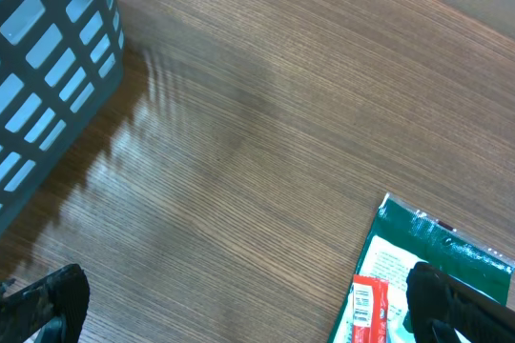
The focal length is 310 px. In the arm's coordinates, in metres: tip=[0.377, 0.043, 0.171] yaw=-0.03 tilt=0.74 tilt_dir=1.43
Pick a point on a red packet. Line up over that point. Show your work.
Red packet: pixel (370, 287)
Spot straight below the gripper: (225, 268)
Offset right in the picture ≈ 0.131 m
Offset up in the picture ≈ -0.016 m
Picture right, in the arm's axes = (cos(yaw), sin(yaw)) = (cos(-0.03), sin(-0.03)) = (1.000, -0.030)
Picture up, in the arm's axes = (-sin(yaw), cos(yaw)) = (0.030, 1.000)
Move = offset right × picture right + offset up × picture up = 0.131 × (1.000, -0.030) + (-0.016) × (0.030, 1.000) = (0.131, -0.020) m
Goal = tip + move = (0.377, 0.043) + (0.131, -0.020) = (0.508, 0.023) m
Length of the move = √(0.131² + (-0.020)²) = 0.133 m
Lined up before moving (within 0.02 m)? 0.133 ≥ 0.02, so no
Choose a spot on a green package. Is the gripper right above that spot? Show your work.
Green package: pixel (411, 238)
Spot straight below the gripper: (225, 268)
Offset right in the picture ≈ 0.175 m
Offset up in the picture ≈ 0.027 m
Picture right, in the arm's axes = (cos(yaw), sin(yaw)) = (cos(-0.03), sin(-0.03)) = (1.000, -0.030)
Picture up, in the arm's axes = (-sin(yaw), cos(yaw)) = (0.030, 1.000)
Move = offset right × picture right + offset up × picture up = 0.175 × (1.000, -0.030) + 0.027 × (0.030, 1.000) = (0.176, 0.022) m
Goal = tip + move = (0.377, 0.043) + (0.176, 0.022) = (0.553, 0.065) m
Length of the move = √(0.176² + 0.022²) = 0.177 m
Lined up (within 0.02 m)? 0.177 ≥ 0.02, so no
